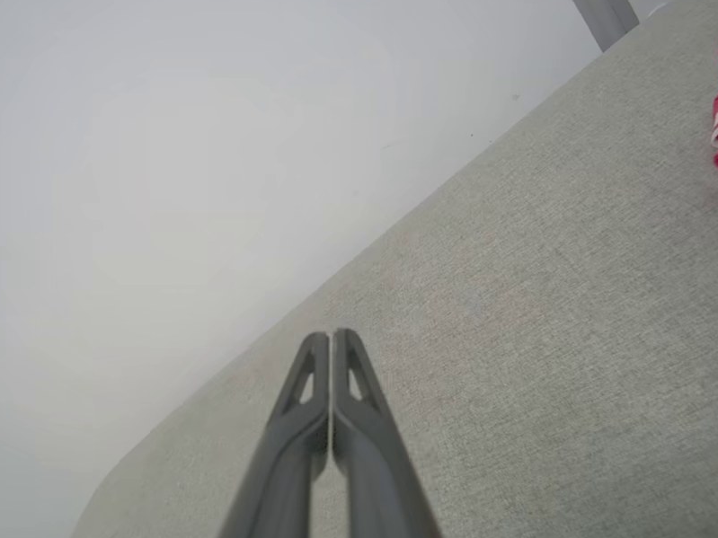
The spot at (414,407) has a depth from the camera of 26.0 cm.
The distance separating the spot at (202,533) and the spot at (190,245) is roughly 32.6 cm.
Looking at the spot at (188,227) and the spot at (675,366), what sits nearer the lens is the spot at (675,366).
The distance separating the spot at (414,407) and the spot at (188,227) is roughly 38.5 cm.
